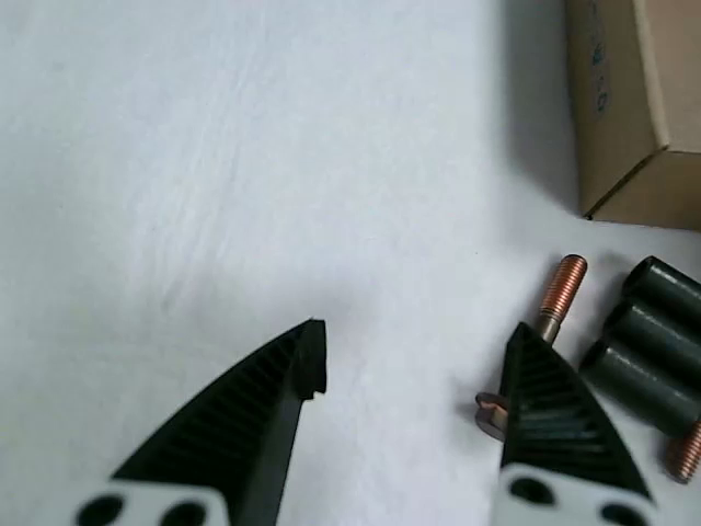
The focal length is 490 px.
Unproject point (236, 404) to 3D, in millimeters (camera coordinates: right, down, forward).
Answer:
(-23, 29, 100)

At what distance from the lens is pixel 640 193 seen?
18.6 centimetres

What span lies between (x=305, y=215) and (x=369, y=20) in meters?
0.111

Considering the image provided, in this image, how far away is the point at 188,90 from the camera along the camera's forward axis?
0.735 feet

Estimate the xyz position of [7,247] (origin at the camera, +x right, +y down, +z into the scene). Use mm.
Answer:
(-135, -6, 194)

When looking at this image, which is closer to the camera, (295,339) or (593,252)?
(295,339)

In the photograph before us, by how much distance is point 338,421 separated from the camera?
0.573 feet

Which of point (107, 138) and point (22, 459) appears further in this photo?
point (107, 138)

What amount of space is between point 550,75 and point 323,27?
11.1 centimetres

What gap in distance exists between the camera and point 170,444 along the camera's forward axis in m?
0.088

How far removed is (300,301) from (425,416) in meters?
0.062

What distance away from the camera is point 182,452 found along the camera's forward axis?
0.086m

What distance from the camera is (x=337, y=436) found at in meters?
0.173

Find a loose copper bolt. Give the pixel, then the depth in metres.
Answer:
(552, 296), 0.189 metres

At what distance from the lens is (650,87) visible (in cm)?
16.6

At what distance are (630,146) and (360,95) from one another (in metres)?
0.113

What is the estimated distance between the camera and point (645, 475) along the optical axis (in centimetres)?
17.2

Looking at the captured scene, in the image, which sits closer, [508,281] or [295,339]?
[295,339]
